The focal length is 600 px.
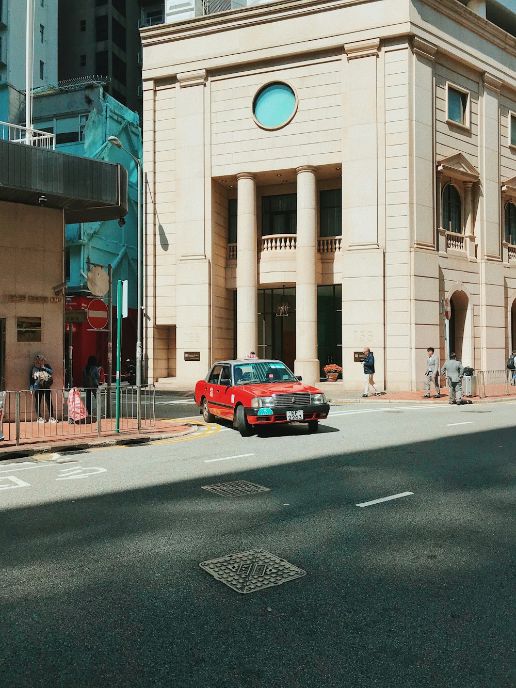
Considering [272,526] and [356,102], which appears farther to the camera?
[356,102]

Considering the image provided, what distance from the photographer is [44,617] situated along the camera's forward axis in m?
4.18

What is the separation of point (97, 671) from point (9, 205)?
14296mm

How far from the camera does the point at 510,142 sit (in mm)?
31922

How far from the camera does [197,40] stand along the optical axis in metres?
30.1

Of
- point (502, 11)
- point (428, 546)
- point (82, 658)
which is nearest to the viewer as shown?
point (82, 658)

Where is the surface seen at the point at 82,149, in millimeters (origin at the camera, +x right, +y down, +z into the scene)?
(-11415, -12606, 38844)

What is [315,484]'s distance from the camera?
26.8ft

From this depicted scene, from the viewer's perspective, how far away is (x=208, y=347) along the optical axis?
29531mm

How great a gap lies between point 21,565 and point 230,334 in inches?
1062

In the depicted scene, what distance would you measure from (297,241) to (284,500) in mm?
22340

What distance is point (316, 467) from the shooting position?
932 centimetres

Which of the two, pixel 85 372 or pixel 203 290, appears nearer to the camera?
pixel 85 372

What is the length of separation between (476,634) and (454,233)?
90.7ft

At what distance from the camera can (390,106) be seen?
88.3 ft

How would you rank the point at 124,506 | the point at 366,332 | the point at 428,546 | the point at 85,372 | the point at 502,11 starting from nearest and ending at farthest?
the point at 428,546
the point at 124,506
the point at 85,372
the point at 366,332
the point at 502,11

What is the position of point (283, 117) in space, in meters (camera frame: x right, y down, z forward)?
(1.21, -10.91, 28.86)

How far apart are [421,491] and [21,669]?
5.46 metres

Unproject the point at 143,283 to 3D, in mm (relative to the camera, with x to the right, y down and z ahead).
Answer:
(-6097, -3220, 31891)

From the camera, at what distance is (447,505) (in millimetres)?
6996

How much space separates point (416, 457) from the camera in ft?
33.5

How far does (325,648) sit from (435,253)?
2579cm
